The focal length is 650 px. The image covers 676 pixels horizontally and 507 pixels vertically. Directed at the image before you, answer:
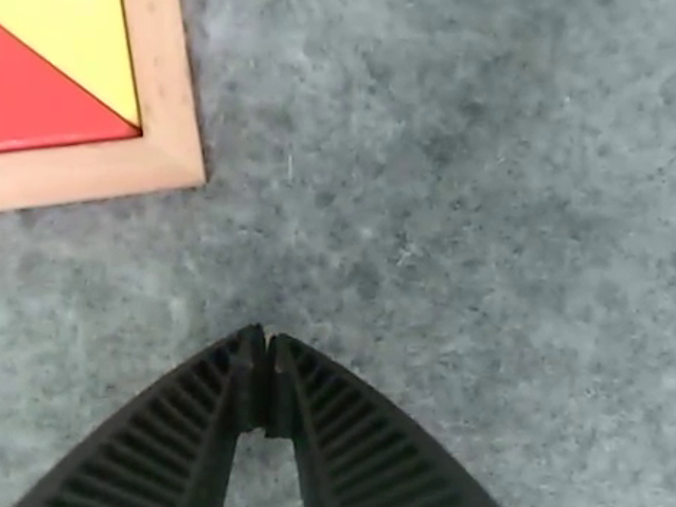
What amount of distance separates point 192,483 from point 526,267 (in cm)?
8.5

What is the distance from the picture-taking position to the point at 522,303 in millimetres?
142

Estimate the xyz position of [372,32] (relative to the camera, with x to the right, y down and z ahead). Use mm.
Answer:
(7, -45, 132)

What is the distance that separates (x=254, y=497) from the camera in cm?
13.5

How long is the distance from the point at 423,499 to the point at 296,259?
0.059 meters

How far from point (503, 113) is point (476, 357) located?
0.052 metres

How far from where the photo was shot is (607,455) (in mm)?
148

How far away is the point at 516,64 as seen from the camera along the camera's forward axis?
138 mm

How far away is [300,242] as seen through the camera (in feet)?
0.436

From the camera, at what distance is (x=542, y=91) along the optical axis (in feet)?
0.457

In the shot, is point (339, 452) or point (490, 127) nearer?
point (339, 452)

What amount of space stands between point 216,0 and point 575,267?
0.306 ft

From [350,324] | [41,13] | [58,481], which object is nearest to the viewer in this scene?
[58,481]

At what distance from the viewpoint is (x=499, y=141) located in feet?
0.455

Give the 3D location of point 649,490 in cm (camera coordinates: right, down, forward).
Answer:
(7.0, 5.4, 15.0)

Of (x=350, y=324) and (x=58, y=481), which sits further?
(x=350, y=324)

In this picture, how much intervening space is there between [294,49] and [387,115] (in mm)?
23

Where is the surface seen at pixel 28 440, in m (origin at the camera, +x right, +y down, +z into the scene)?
(-0.061, 0.037, 0.127)

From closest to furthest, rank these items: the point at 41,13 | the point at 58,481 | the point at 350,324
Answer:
the point at 58,481, the point at 41,13, the point at 350,324

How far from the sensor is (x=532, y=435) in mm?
144

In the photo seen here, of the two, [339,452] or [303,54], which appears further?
[303,54]

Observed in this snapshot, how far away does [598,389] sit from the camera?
14.6 centimetres
